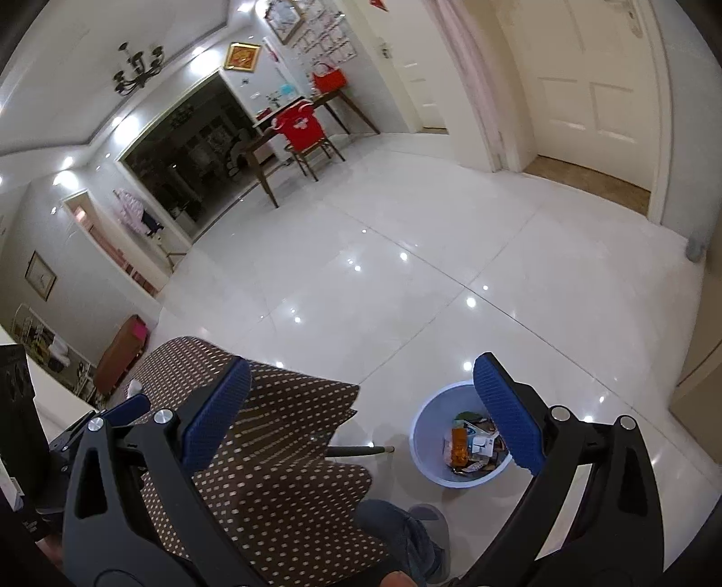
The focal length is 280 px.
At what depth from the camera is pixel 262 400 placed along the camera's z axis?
0.973 ft

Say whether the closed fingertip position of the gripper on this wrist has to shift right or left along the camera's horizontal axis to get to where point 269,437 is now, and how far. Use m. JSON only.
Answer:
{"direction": "left", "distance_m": 0.103}

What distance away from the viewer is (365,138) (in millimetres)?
3051

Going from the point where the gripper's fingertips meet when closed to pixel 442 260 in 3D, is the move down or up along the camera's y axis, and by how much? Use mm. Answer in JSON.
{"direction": "up", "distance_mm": 120}

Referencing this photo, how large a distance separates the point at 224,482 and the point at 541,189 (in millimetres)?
1619

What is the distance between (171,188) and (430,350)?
5353 millimetres

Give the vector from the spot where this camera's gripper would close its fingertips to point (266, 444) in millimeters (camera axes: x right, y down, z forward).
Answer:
(-102, 138, 115)

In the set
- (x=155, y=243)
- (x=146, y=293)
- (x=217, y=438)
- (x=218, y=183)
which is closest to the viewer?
(x=217, y=438)

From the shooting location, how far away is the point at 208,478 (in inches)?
7.28

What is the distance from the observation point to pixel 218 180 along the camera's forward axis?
15.209 feet

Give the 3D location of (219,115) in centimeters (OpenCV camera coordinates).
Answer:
(-259.4, -298.3, 396.6)

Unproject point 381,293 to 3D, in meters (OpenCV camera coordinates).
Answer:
(0.093, 0.066, 1.288)

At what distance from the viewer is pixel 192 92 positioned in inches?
118.37

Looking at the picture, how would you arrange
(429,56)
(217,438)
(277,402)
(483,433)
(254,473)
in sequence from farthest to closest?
(429,56), (483,433), (277,402), (254,473), (217,438)

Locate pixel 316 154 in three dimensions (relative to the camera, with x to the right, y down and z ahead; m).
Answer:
(-0.623, -1.697, 3.519)

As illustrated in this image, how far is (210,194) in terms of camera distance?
183.60 inches

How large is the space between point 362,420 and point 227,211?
4113 mm

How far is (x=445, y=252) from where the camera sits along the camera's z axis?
1257 mm

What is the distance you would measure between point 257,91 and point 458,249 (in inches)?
163.30

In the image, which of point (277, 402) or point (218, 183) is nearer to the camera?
point (277, 402)

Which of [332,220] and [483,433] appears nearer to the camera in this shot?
[483,433]

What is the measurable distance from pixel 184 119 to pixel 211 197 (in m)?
1.685

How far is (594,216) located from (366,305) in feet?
3.889

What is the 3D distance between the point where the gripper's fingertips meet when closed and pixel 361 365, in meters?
0.997

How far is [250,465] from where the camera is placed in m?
0.201

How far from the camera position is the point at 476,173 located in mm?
1552

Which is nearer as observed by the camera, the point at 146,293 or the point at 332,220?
the point at 332,220
